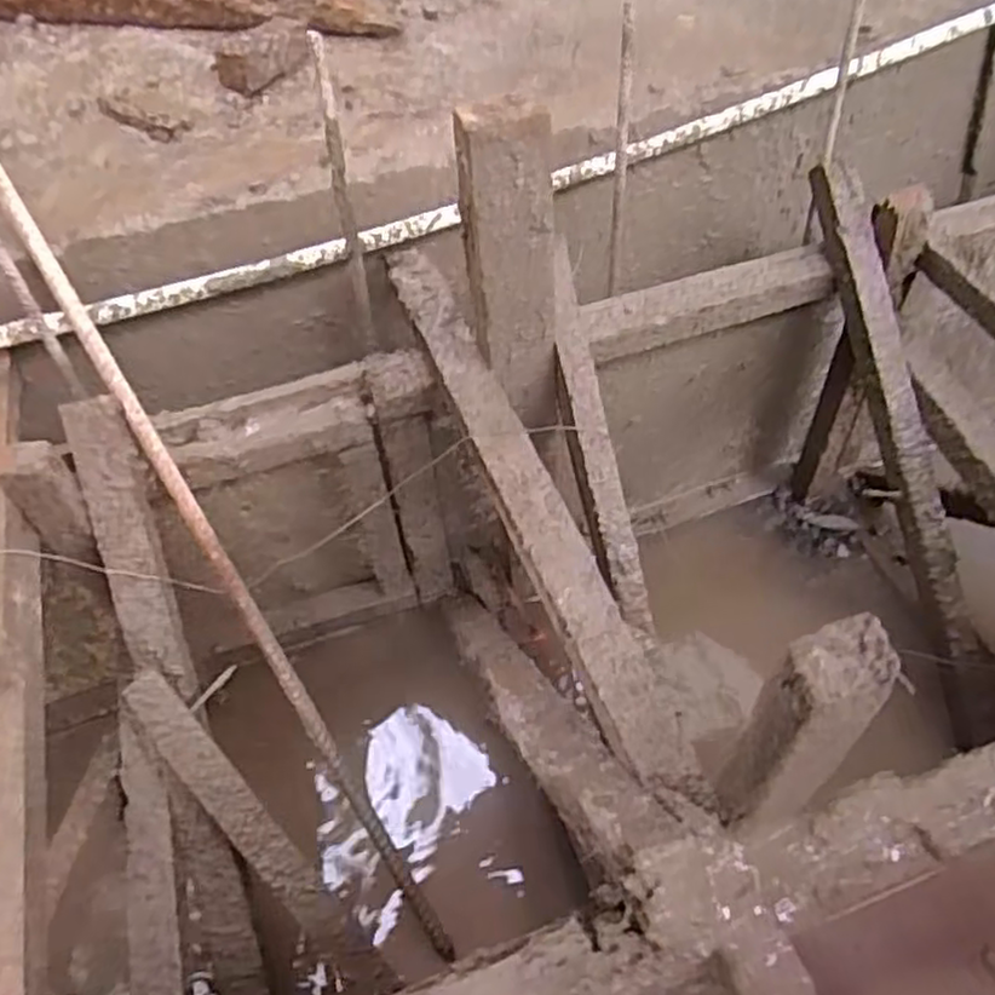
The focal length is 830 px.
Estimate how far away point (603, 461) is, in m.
0.846
